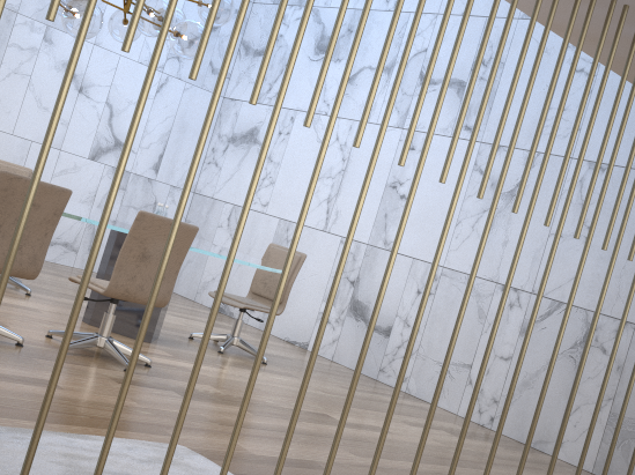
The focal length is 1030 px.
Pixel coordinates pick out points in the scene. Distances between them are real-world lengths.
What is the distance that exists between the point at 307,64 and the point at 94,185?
2837 millimetres

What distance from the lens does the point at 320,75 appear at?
10.5 feet

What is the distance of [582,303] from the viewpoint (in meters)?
8.88

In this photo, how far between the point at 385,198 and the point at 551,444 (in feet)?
9.96

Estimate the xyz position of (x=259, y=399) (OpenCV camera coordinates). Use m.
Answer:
(-0.39, 1.09, 6.96)

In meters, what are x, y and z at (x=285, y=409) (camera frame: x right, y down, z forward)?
(-0.22, 1.14, 6.88)

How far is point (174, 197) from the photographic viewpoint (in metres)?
12.5

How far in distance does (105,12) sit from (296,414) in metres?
8.78

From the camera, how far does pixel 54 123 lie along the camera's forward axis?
259cm

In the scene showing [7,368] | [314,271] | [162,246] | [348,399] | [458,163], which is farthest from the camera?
[314,271]

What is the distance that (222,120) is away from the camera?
12644mm

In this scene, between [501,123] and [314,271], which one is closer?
[501,123]

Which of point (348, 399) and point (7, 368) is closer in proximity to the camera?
point (348, 399)

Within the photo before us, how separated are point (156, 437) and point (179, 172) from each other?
7.80 meters

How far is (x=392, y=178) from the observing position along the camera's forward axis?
34.7ft

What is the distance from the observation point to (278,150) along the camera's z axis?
11.8 metres

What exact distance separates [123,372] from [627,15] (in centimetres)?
359

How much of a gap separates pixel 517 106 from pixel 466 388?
2661 millimetres

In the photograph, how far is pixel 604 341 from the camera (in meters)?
8.68

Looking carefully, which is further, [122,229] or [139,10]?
[122,229]

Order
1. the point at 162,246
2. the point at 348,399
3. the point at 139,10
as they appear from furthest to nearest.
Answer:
1. the point at 162,246
2. the point at 348,399
3. the point at 139,10

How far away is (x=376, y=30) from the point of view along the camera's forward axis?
1118 centimetres

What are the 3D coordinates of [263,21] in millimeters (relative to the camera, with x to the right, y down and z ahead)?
(-670, -2668, 12521)
